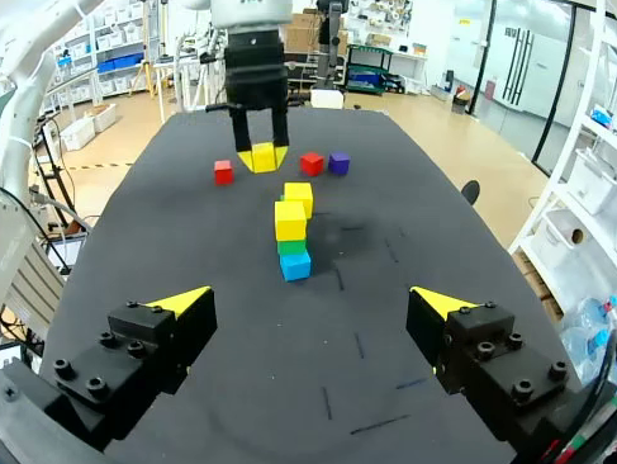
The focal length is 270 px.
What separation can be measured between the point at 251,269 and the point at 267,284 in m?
0.031

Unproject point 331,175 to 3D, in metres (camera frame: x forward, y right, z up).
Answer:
(0.490, 0.042, 0.105)

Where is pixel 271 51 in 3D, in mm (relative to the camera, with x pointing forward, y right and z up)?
(240, -42, 193)

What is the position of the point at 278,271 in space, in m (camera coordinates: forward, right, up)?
(0.327, -0.037, -0.050)

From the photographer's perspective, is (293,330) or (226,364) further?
(293,330)

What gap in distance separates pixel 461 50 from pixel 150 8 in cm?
528.0

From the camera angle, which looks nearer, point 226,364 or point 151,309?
point 151,309

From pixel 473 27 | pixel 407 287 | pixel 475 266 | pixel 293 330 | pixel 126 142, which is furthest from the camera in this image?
pixel 473 27

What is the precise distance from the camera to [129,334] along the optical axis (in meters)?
0.064

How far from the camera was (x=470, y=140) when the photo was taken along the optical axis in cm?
270.5

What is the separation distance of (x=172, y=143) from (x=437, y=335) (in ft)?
2.100

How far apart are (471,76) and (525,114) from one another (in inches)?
52.37

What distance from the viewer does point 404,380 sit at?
232mm

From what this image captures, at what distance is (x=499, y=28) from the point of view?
240.5 centimetres

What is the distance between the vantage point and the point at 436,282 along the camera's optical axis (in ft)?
1.069

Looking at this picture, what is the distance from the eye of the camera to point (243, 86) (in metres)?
0.234

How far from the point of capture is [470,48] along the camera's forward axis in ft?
10.340

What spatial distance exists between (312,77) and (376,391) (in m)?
3.480

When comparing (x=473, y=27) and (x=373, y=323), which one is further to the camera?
(x=473, y=27)

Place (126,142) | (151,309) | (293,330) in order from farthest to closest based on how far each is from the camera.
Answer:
(126,142), (293,330), (151,309)

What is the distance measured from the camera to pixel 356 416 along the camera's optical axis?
20.6 cm

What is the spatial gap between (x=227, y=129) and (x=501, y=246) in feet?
2.129

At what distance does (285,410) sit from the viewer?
0.687 feet
